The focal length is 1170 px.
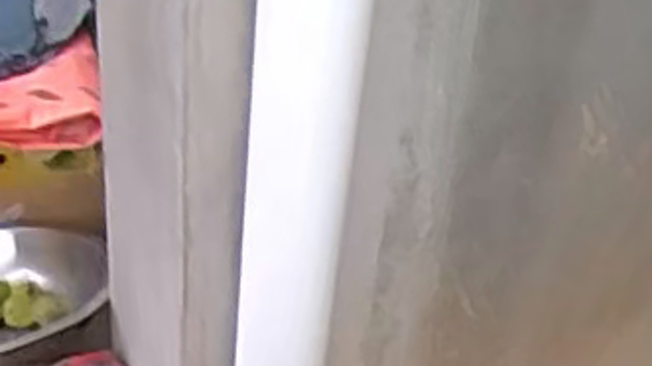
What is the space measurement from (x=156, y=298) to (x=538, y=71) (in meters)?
0.376

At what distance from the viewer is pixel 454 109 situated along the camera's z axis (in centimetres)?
94.9

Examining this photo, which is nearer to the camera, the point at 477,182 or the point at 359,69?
the point at 359,69

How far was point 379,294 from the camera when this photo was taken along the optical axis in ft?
3.357

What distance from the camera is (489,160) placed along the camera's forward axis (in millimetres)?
1014

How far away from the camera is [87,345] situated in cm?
127.4

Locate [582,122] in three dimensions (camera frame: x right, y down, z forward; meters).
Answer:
(0.226, -0.053, 1.034)

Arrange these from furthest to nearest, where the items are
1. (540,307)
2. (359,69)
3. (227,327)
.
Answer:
(540,307), (227,327), (359,69)

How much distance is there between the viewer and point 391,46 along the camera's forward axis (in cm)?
84.8

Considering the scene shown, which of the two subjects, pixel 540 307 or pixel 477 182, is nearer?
pixel 477 182

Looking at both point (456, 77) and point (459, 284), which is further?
point (459, 284)

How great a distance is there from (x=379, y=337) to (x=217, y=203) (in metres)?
0.218

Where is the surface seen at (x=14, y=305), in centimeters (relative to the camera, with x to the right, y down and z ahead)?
(-36.5, 14.5, 137.1)

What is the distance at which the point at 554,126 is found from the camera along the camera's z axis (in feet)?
3.379

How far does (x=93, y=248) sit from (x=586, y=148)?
2.086 ft

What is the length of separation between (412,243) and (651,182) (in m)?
0.271

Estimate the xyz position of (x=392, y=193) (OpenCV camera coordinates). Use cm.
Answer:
(5.4, 0.9, 94.7)

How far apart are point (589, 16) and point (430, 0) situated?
0.585 ft

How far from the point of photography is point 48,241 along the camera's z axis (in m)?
1.429

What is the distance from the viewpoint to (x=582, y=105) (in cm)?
102.3

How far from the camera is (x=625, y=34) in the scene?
1.000 m

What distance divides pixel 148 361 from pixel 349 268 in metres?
0.216

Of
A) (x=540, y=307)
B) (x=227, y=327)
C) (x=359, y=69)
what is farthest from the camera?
(x=540, y=307)
